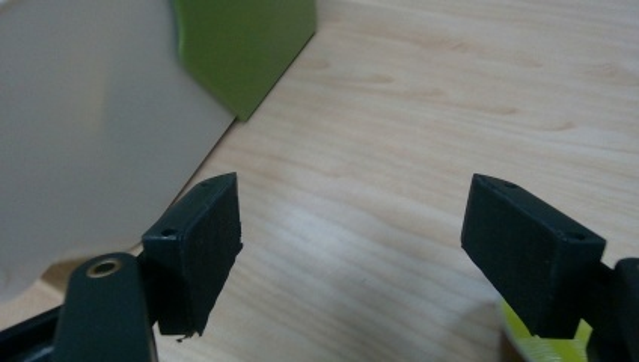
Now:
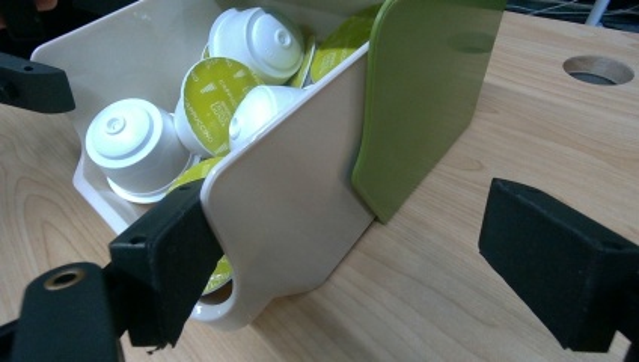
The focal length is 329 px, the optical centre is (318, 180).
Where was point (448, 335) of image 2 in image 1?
[307, 190]
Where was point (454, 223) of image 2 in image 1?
[308, 111]
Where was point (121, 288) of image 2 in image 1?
on the gripper
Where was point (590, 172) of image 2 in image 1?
[411, 55]
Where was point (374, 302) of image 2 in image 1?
[244, 182]
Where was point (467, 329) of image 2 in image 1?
[322, 182]
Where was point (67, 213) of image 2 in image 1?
out of view
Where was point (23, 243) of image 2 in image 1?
out of view
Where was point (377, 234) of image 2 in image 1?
[243, 132]
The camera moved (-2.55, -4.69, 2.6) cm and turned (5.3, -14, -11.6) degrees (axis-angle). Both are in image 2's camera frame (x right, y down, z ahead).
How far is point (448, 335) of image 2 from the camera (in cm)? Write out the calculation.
Same point in image 1: (307, 190)
Lens distortion: small
With the camera's turn undone = (307, 190) rotated by (-5.3, 14, 11.6) degrees = (383, 227)
Shift in y = 227 - 335 = -108 px
Pixels from centre = 227 - 180 = 47 px
Depth = (focal length * move down - pixels from centre * move ahead) / shift = (329 * (-4.69) - 47 * 2.6) / (-108) = (-1543.01 - 122.2) / (-108) = -1665.21 / (-108) = 15.4 cm
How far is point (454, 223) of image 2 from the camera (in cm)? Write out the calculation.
Same point in image 1: (308, 111)
Lens distortion: small
With the camera's turn undone = (308, 111) rotated by (-5.3, 14, 11.6) degrees = (400, 148)
Shift in y = 148 - 223 = -75 px
Pixels from centre = 148 - 180 = -32 px
Depth = (focal length * move down - pixels from centre * move ahead) / shift = (329 * (-4.69) - (-32) * 2.6) / (-75) = (-1543.01 - (-83.2)) / (-75) = -1459.81 / (-75) = 19.5 cm
